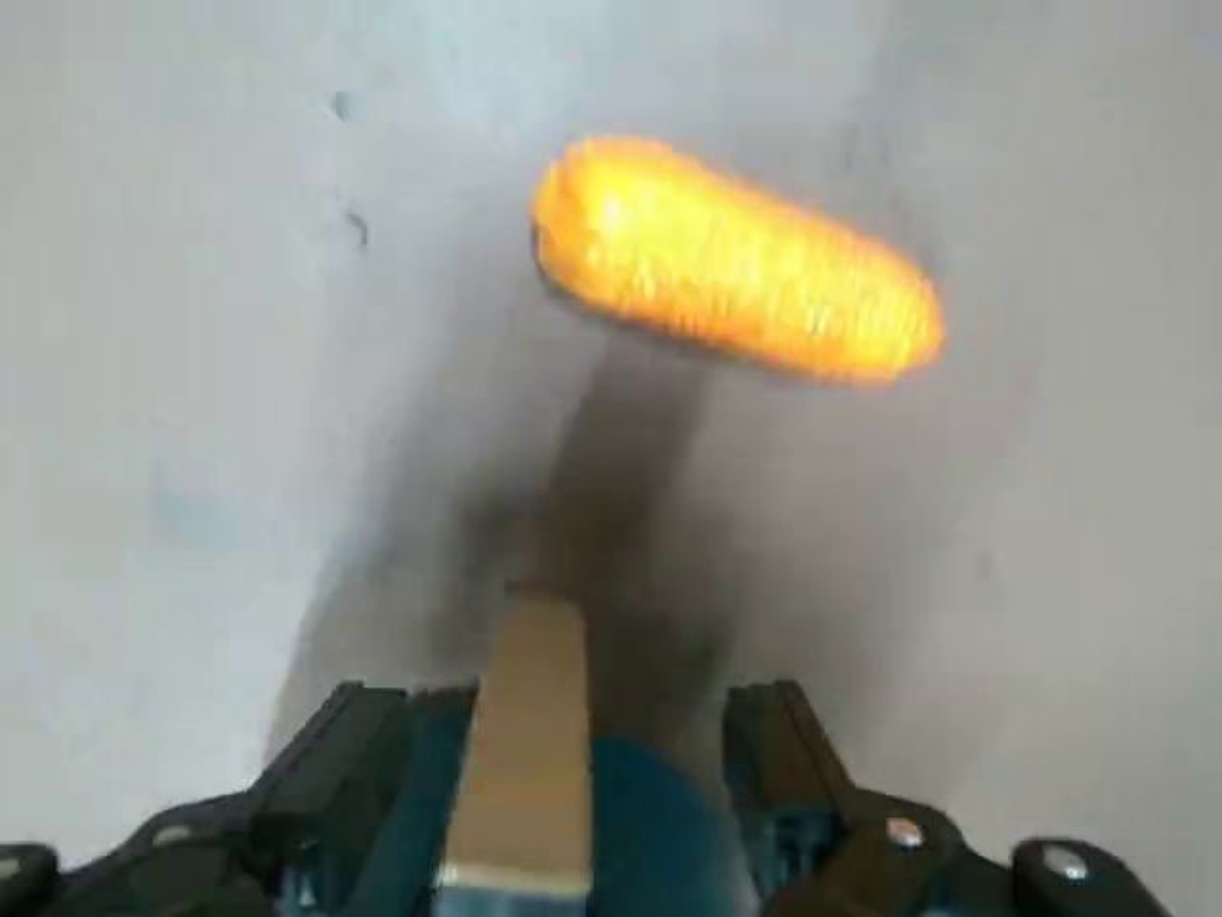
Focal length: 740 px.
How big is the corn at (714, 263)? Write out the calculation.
True span ~ 13.3 cm
Endpoints: (540, 187), (931, 359)
Apparent span = sqrt((931 - 540)**2 + (359 - 187)**2) = 427 px
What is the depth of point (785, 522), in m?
0.281
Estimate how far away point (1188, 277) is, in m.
0.260
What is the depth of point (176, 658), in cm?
27.7
